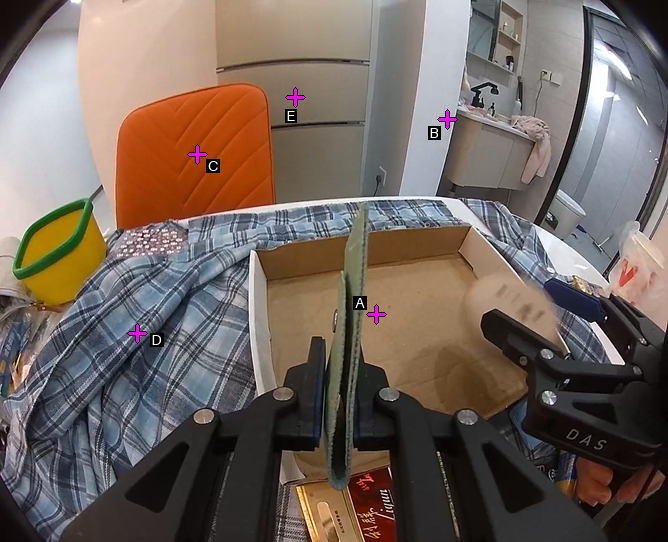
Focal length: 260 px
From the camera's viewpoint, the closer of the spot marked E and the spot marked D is the spot marked D.
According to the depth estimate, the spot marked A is 8.7 inches from the camera.
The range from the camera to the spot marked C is 13.8 inches.
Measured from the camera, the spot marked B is 36.6 inches away.
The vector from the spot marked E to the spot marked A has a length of 32.2 inches.
